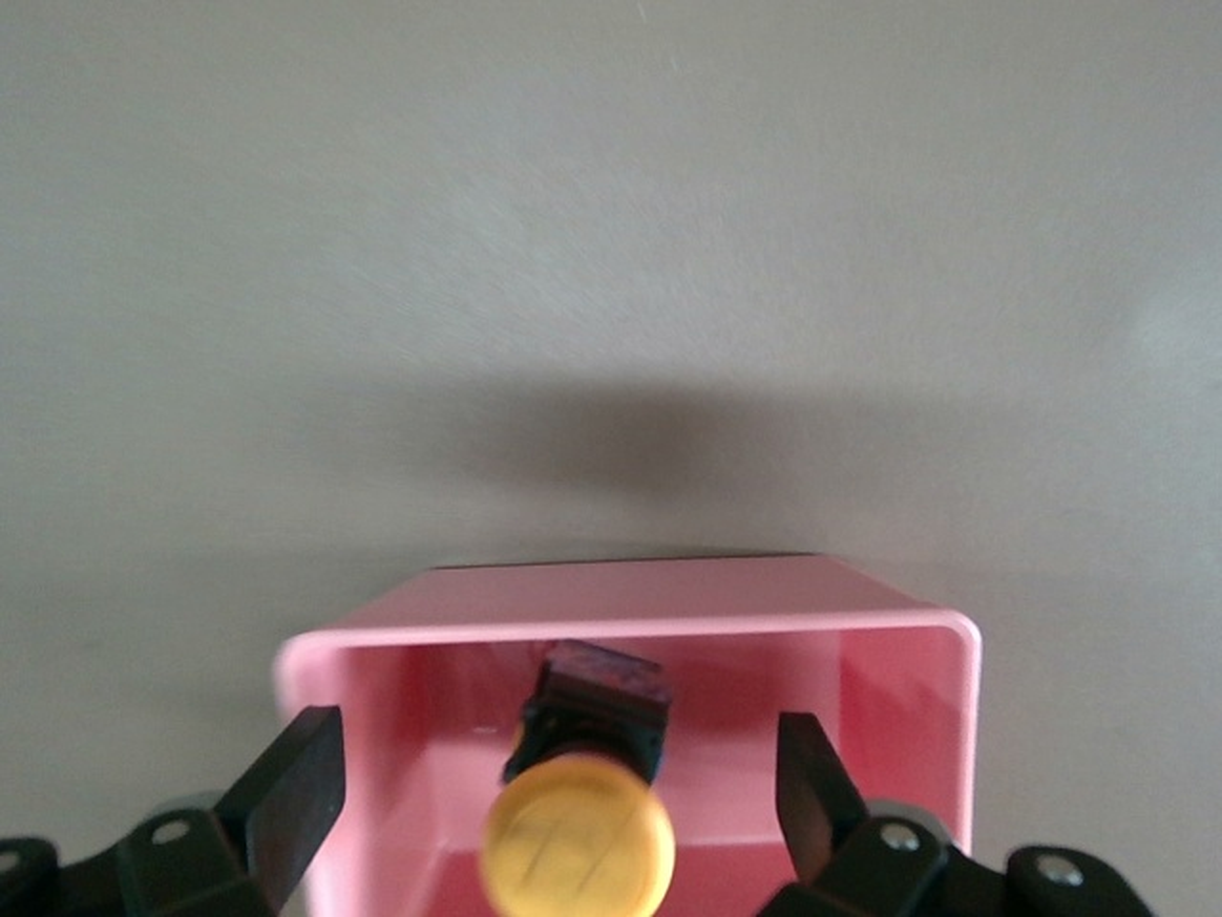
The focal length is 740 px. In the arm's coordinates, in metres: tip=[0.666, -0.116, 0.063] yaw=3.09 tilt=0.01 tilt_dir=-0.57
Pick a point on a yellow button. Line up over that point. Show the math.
Yellow button: pixel (579, 839)
Where the gripper would land: (567, 730)
Offset right in the picture ≈ 0.003 m
Offset up in the picture ≈ -0.013 m
Picture right, in the arm's axes = (cos(yaw), sin(yaw)) = (cos(3.09), sin(3.09)) = (-0.999, 0.052)
Picture up, in the arm's axes = (-sin(yaw), cos(yaw)) = (-0.052, -0.999)
Move = offset right * picture right + offset up * picture up = 0.003 * (-0.999, 0.052) + (-0.013) * (-0.052, -0.999) = (-0.002, 0.013) m
Target = tip + move = (0.666, -0.116) + (-0.002, 0.013) = (0.664, -0.103) m
Distance to move = sqrt((-0.002)^2 + 0.013^2) = 0.013 m
Lined up to begin with (within 0.02 m)? 0.013 < 0.02, so yes
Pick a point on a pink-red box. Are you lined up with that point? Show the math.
Pink-red box: pixel (631, 621)
Where the gripper would land: (567, 730)
Offset right in the picture ≈ 0.014 m
Offset up in the picture ≈ 0.026 m
Picture right, in the arm's axes = (cos(yaw), sin(yaw)) = (cos(3.09), sin(3.09)) = (-0.999, 0.052)
Picture up, in the arm's axes = (-sin(yaw), cos(yaw)) = (-0.052, -0.999)
Move = offset right * picture right + offset up * picture up = 0.014 * (-0.999, 0.052) + 0.026 * (-0.052, -0.999) = (-0.015, -0.025) m
Target = tip + move = (0.666, -0.116) + (-0.015, -0.025) = (0.651, -0.141) m
Distance to move = sqrt((-0.015)^2 + (-0.025)^2) = 0.029 m
Lined up (within 0.02 m)? 0.029 >= 0.02, so no
